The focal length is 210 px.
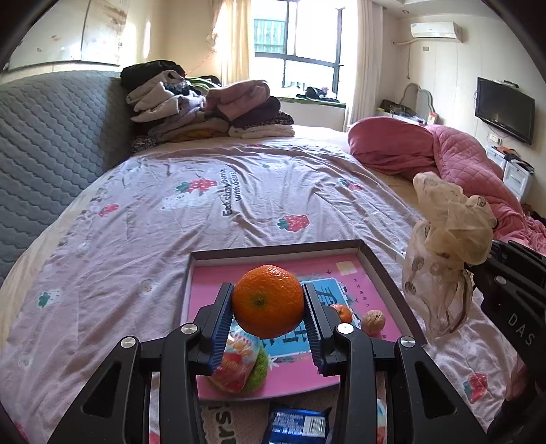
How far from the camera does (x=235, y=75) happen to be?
6.301 feet

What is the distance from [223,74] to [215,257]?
258.3 cm

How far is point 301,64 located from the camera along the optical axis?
2.565 meters

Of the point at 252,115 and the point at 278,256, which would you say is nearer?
the point at 278,256

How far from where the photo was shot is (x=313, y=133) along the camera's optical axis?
1.263 metres

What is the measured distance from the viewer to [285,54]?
2.419m

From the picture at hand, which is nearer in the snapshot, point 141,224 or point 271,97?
point 141,224

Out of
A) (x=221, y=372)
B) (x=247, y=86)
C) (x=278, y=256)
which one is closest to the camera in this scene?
(x=221, y=372)

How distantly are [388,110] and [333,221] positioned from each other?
3.058 m

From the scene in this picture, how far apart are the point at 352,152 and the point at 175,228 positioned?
79.2 centimetres

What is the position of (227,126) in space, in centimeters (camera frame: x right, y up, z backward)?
(-24.7, 62.9, -110.0)

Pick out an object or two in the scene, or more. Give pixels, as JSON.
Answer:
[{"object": "tray", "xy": [385, 269]}]

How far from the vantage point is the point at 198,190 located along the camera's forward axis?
1.776 feet

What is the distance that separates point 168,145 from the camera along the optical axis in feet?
3.206

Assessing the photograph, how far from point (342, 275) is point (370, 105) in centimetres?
305.9

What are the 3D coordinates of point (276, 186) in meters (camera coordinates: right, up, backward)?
(0.019, 0.132, -0.576)

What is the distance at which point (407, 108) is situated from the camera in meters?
2.261

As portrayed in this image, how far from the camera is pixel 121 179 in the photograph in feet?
1.969
